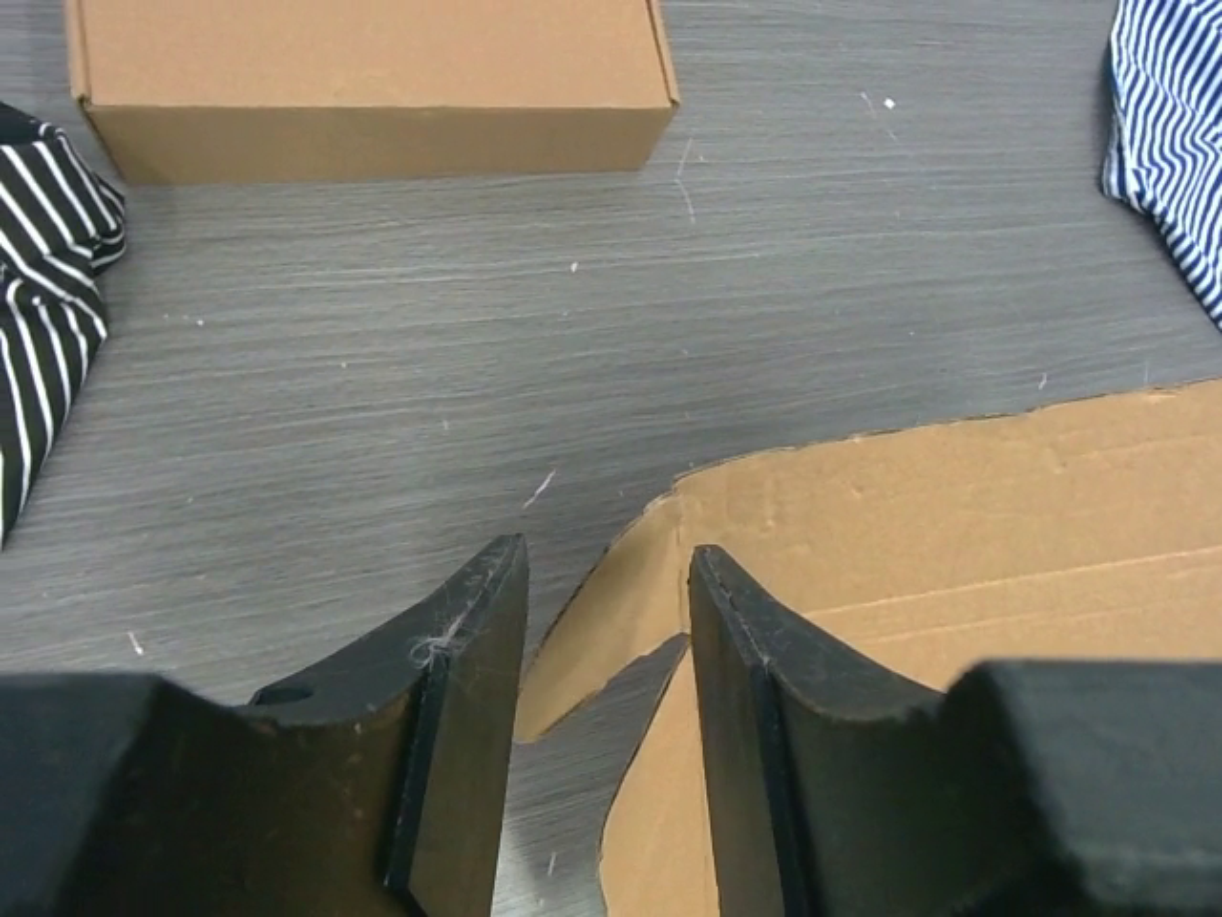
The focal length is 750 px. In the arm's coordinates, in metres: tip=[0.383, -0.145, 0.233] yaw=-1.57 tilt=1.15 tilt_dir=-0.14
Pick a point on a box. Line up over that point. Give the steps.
Box: at (218, 90)
Where the gripper would land: (470, 603)
Offset right in the picture ≈ -0.123 m
Offset up in the picture ≈ 0.203 m
Picture right, in the arm's axes = (cos(yaw), sin(yaw)) = (cos(-1.57), sin(-1.57)) = (0.001, -1.000)
Picture up, in the arm's axes = (-sin(yaw), cos(yaw)) = (1.000, 0.001)
Move = offset right · picture right + offset up · picture up = -0.123 · (0.001, -1.000) + 0.203 · (1.000, 0.001) = (0.203, 0.123) m
Goal = tip + move = (0.383, -0.145) + (0.203, 0.123) = (0.586, -0.022) m
Distance to move = √(0.203² + 0.123²) = 0.237 m
Lined up before the move (within 0.02 m)? 0.237 ≥ 0.02, so no
